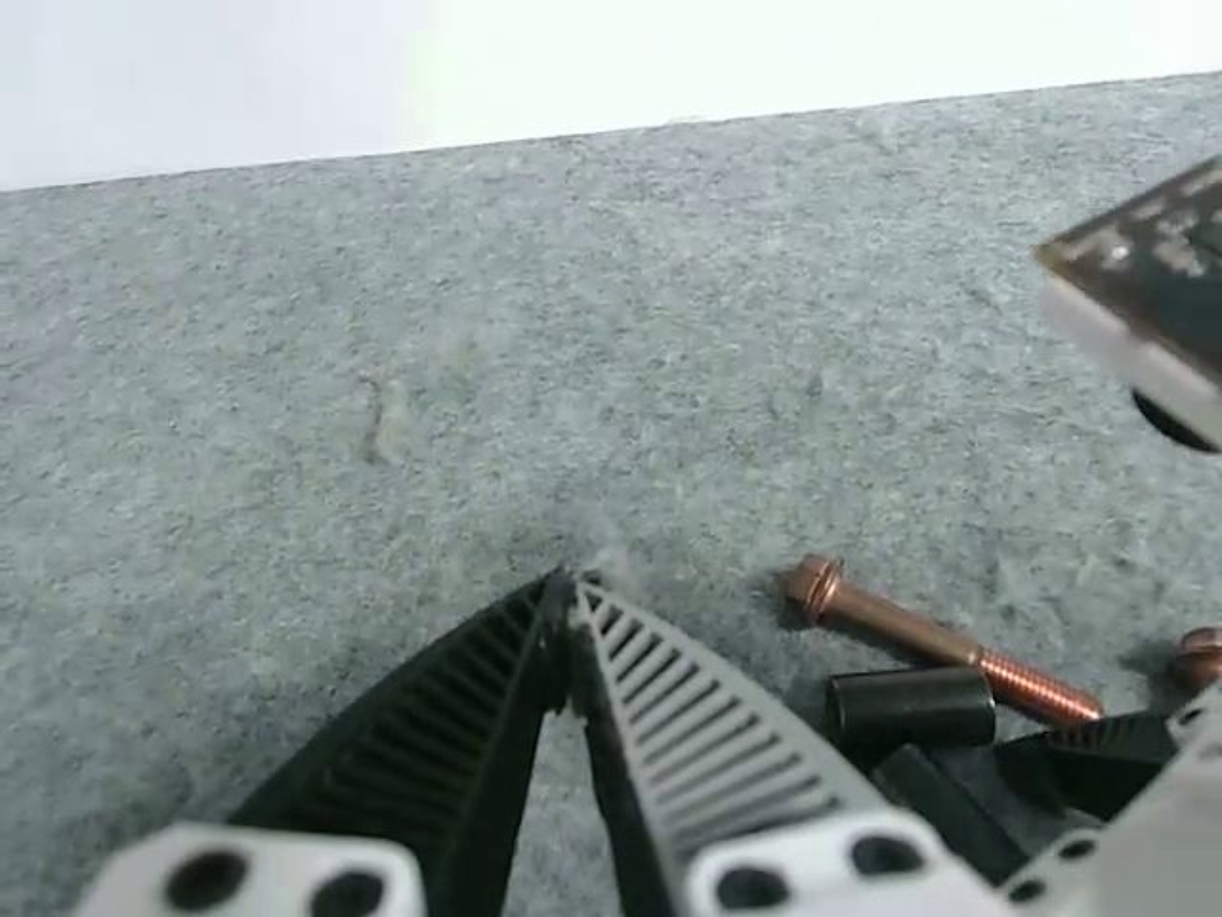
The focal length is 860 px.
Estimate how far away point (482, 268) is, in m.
0.350
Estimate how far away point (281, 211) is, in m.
0.396
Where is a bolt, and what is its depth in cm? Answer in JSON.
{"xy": [917, 631], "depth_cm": 20.6}
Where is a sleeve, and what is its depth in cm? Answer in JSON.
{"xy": [911, 707], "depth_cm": 18.8}
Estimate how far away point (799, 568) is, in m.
0.218
